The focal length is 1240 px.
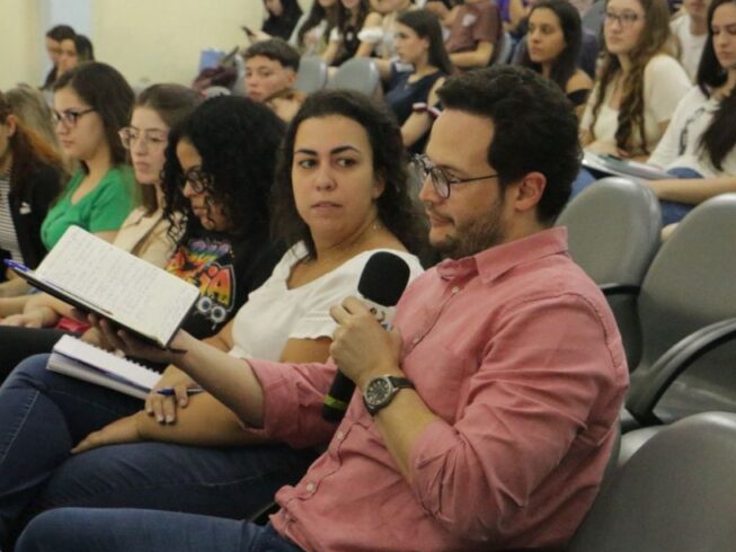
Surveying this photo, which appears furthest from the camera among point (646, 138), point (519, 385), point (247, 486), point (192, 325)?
point (646, 138)

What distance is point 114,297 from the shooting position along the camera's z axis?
188 centimetres

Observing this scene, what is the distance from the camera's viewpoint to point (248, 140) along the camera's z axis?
2.64 metres

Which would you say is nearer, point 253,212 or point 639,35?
point 253,212

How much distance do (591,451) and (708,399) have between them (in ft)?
3.82

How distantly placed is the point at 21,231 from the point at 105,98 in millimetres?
518

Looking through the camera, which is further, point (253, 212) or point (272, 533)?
point (253, 212)

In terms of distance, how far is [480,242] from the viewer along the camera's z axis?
168cm

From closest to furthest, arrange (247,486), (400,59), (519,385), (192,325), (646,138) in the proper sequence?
(519,385)
(247,486)
(192,325)
(646,138)
(400,59)

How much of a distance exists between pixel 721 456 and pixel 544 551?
27 centimetres

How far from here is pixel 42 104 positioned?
3983mm

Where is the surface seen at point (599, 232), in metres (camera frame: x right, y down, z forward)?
(0.57, -0.11, 3.04)

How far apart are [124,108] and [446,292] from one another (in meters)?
2.02

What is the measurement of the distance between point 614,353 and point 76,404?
1122 mm

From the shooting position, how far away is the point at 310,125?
2.24 meters

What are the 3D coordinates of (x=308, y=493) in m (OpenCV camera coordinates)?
(-0.08, 0.30, 1.71)

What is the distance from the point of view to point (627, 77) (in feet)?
13.9

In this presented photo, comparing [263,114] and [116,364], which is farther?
[263,114]

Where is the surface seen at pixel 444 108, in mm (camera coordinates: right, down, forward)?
(106, -232, 1721)

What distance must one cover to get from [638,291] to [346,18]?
18.6 ft

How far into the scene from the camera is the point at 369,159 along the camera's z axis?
2.23m

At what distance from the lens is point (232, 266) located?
8.44ft

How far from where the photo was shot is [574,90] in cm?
452
